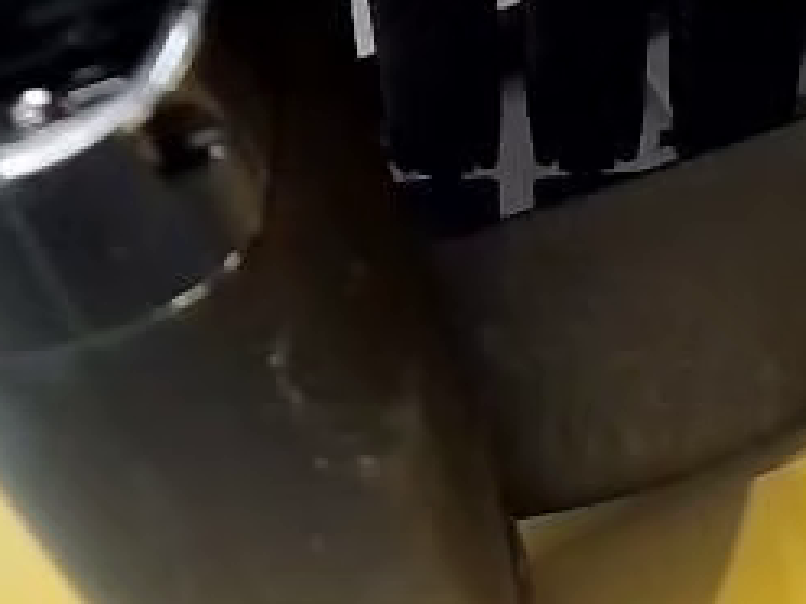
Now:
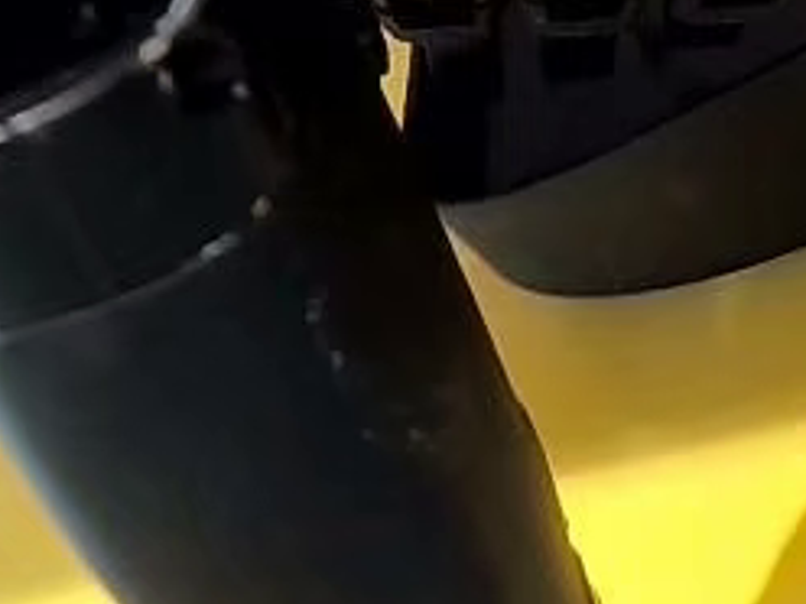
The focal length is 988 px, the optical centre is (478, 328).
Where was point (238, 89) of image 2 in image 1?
on the gripper
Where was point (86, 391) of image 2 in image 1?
on the gripper
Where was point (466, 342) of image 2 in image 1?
on the gripper
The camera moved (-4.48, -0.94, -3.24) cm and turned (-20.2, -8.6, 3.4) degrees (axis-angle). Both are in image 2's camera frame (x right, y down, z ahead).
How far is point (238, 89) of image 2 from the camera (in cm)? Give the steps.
Same point in image 1: it moves with the camera, so can't triangulate
Estimated depth ≈ 6.0 cm
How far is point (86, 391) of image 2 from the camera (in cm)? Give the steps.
Same point in image 1: it moves with the camera, so can't triangulate
Estimated depth ≈ 6.4 cm
